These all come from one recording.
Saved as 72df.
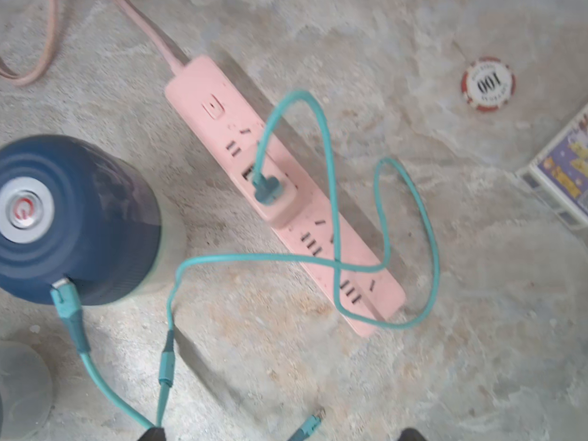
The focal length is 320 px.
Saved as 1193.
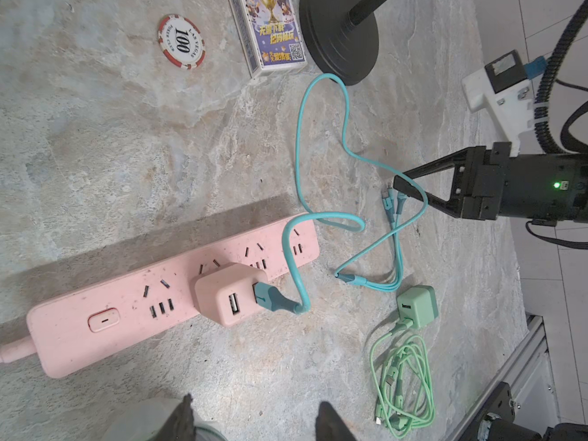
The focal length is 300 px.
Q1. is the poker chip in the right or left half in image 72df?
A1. Right

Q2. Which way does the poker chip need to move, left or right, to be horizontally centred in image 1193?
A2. Right

